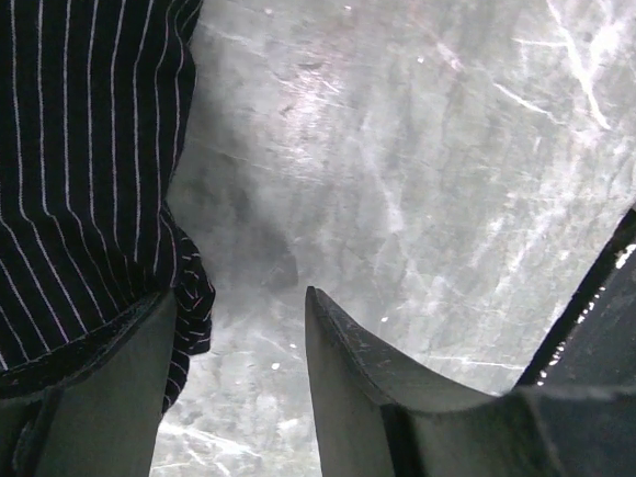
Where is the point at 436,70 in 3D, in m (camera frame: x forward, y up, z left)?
(0.140, 0.048, -0.033)

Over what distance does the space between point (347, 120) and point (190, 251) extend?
2.37 inches

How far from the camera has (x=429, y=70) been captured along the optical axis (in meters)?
0.139

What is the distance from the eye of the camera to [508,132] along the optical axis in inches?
6.21

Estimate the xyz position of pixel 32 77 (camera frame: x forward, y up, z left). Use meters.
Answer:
(0.106, 0.039, 0.069)

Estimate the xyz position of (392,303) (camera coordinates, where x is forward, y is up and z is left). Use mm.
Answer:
(180, -24, -27)

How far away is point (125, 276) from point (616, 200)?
0.176 meters

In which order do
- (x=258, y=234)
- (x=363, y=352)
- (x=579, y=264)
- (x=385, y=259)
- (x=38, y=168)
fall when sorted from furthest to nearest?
(x=579, y=264) → (x=385, y=259) → (x=258, y=234) → (x=38, y=168) → (x=363, y=352)

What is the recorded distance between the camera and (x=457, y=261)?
17.9 centimetres

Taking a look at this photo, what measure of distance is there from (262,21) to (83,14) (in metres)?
0.043

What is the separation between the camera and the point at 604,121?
167 millimetres

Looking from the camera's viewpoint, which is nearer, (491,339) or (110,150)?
(110,150)

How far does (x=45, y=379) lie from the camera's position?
0.229 feet

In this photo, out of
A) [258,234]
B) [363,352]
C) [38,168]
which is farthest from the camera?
[258,234]

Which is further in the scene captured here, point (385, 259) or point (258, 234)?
point (385, 259)

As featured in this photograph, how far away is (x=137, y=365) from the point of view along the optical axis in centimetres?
9.9

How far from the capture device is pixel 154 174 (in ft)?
0.404

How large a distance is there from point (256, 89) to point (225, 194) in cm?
3.1

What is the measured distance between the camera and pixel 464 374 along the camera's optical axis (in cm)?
21.3

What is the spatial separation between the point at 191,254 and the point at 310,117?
5.4 cm

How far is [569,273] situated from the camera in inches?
7.88

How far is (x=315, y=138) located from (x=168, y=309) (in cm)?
6.5

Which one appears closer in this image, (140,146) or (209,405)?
(140,146)
